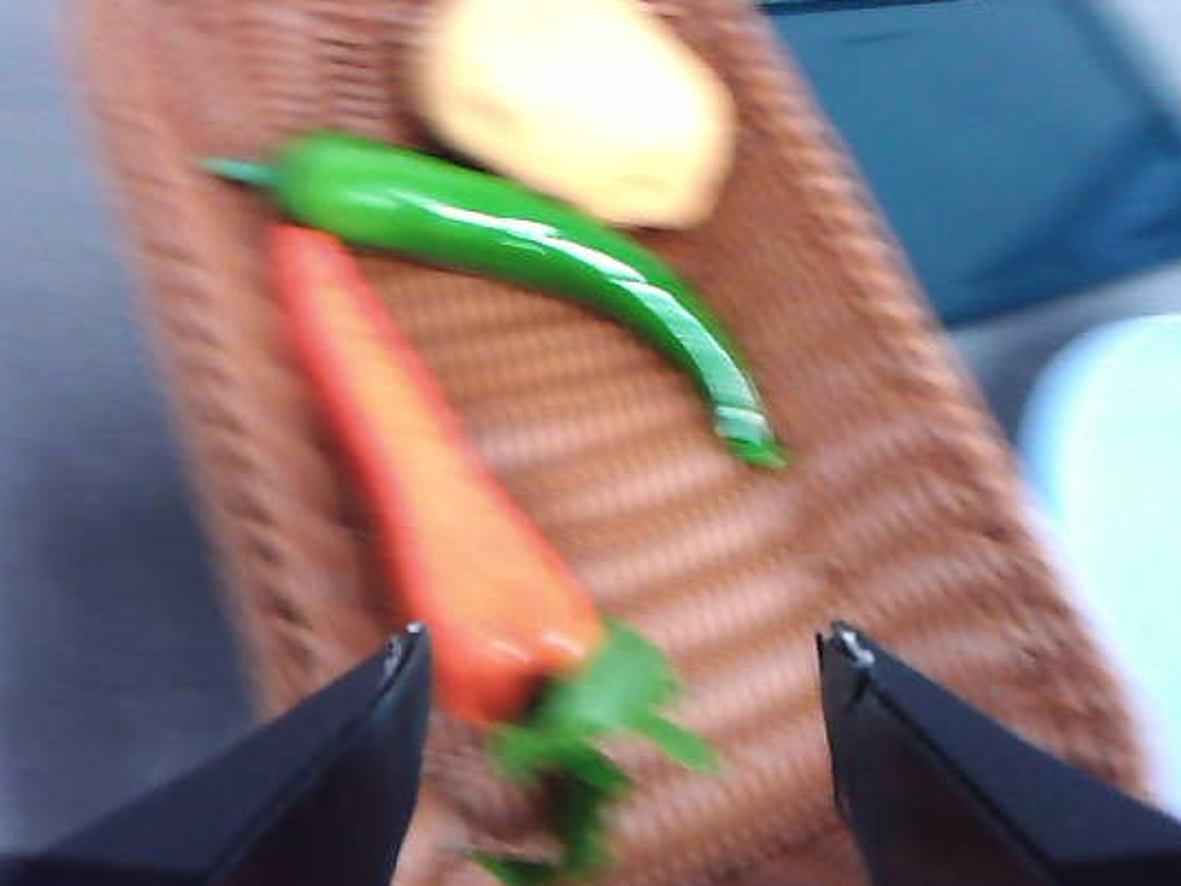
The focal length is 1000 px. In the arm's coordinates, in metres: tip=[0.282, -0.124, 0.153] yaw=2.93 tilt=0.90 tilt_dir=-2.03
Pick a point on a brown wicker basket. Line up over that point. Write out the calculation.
Brown wicker basket: pixel (223, 42)
Going straight down, the gripper lands at: (468, 826)
Error right in the image: about -0.087 m
Error up in the image: about 0.193 m
Image right, in the arm's axes = (cos(yaw), sin(yaw)) = (cos(2.93), sin(2.93)) = (-0.978, 0.210)
Image up, in the arm's axes = (-sin(yaw), cos(yaw)) = (-0.210, -0.978)
Move = error right * image right + error up * image up = -0.087 * (-0.978, 0.210) + 0.193 * (-0.210, -0.978) = (0.045, -0.207) m
New position = tip + move = (0.282, -0.124) + (0.045, -0.207) = (0.327, -0.331) m
Length of the move = sqrt(0.045^2 + (-0.207)^2) = 0.212 m
Lined up already (within 0.02 m)? 0.212 >= 0.02, so no
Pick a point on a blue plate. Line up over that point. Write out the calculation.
Blue plate: pixel (1168, 435)
Going straight down, the gripper lands at: (468, 826)
Error right in the image: about 0.253 m
Error up in the image: about 0.147 m
Image right, in the arm's axes = (cos(yaw), sin(yaw)) = (cos(2.93), sin(2.93)) = (-0.978, 0.210)
Image up, in the arm's axes = (-sin(yaw), cos(yaw)) = (-0.210, -0.978)
Move = error right * image right + error up * image up = 0.253 * (-0.978, 0.210) + 0.147 * (-0.210, -0.978) = (-0.278, -0.091) m
New position = tip + move = (0.282, -0.124) + (-0.278, -0.091) = (0.004, -0.215) m
Length of the move = sqrt((-0.278)^2 + (-0.091)^2) = 0.293 m
Lined up already (within 0.02 m)? 0.293 >= 0.02, so no
